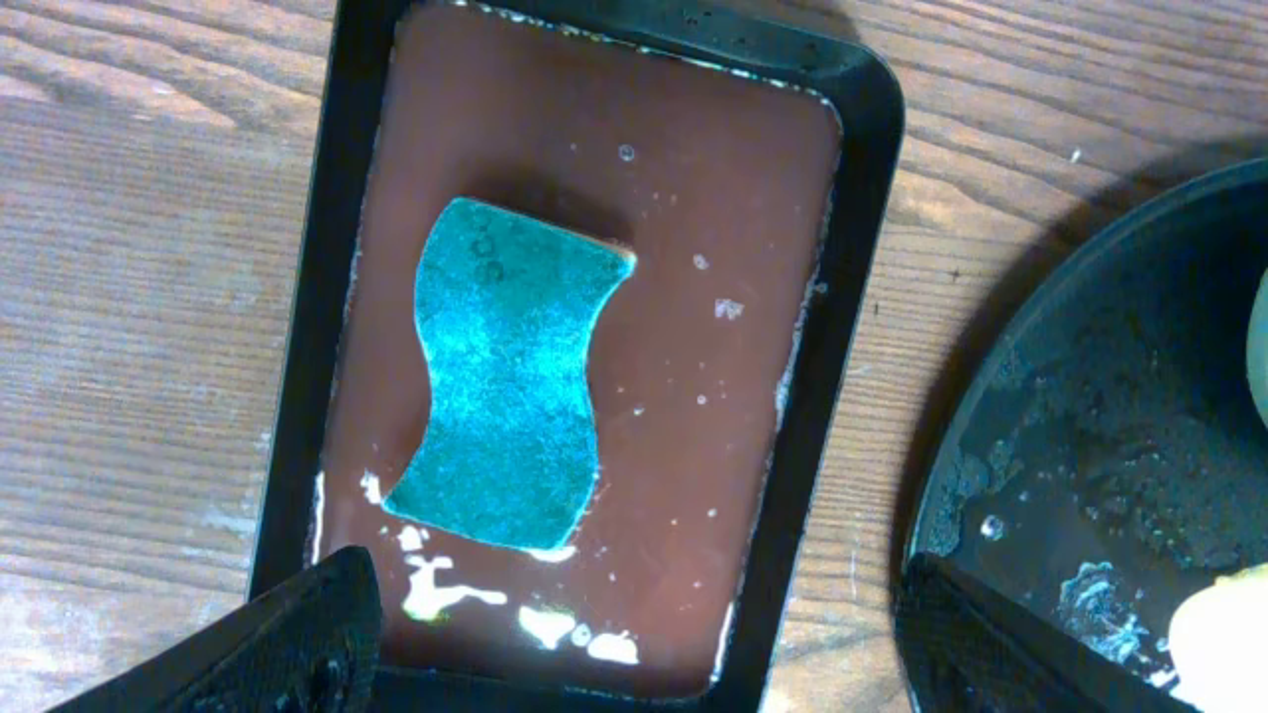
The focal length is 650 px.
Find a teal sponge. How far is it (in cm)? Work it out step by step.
Pixel: (506, 377)
Edges: (477, 541), (534, 219)
Apparent span = sqrt((534 - 477)**2 + (541 - 219)**2) = 327 px
Physical span ~ 11.5 cm
Distance from the camera = focal length * physical span / apparent span = 650 * 11.5 / 327 = 22.9 cm
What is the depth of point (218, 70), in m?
0.228
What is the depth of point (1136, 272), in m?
0.271
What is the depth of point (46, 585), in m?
0.243
